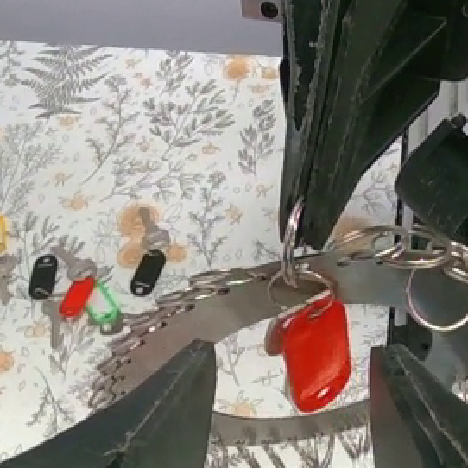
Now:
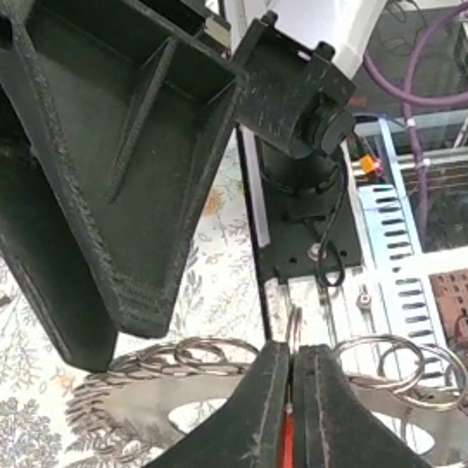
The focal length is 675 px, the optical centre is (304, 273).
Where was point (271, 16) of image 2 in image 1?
[461, 119]
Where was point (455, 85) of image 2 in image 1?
out of view
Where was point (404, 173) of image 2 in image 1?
out of view
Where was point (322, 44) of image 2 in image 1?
out of view
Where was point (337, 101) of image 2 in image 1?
out of view
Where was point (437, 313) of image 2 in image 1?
out of view
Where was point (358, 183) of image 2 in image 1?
out of view
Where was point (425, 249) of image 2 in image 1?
out of view
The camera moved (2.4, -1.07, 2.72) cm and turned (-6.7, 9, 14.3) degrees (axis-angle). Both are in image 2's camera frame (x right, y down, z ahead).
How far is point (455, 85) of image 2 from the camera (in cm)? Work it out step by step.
Match in image 1: out of view, so can't triangulate
Estimated depth ≈ 62.4 cm
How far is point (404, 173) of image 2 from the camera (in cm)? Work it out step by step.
Match in image 1: out of view, so can't triangulate
Estimated depth ≈ 58.0 cm
